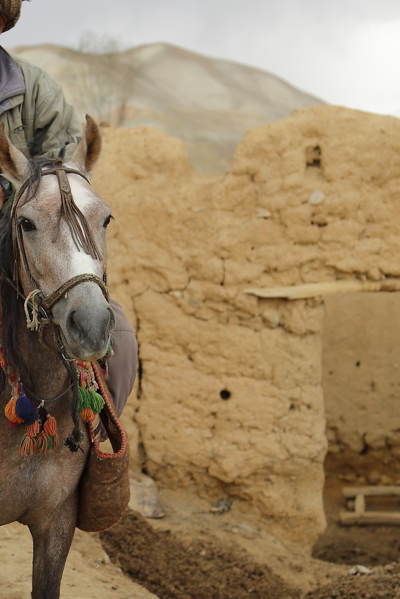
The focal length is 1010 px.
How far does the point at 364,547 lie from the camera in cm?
869

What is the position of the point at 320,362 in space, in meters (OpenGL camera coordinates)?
(0.89, -0.46, -7.76)

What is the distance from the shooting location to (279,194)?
7072 mm

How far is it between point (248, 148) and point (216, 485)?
2429 millimetres

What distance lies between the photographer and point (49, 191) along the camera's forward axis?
266 centimetres

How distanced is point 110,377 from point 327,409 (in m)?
6.55

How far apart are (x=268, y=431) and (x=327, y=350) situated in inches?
96.9

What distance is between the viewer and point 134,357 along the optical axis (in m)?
3.35

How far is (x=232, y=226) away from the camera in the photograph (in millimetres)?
7128

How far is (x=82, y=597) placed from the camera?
16.4 ft

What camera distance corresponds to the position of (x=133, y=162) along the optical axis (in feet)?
23.8

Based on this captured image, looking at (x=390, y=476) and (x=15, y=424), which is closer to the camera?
(x=15, y=424)

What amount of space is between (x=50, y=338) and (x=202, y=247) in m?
4.45

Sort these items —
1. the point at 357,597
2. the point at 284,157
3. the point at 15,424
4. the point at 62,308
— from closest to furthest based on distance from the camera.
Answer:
1. the point at 62,308
2. the point at 15,424
3. the point at 357,597
4. the point at 284,157

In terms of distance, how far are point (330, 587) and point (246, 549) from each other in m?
1.06

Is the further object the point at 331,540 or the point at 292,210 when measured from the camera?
the point at 331,540

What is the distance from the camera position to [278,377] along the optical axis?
7.24 m

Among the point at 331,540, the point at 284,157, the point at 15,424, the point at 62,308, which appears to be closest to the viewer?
the point at 62,308

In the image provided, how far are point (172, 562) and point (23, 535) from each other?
3.77 ft

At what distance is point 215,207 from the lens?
713 cm

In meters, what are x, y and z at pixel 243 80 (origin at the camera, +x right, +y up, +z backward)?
(2.03, 10.16, -46.50)

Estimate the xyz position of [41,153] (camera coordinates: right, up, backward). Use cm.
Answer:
(-58, 54, -366)
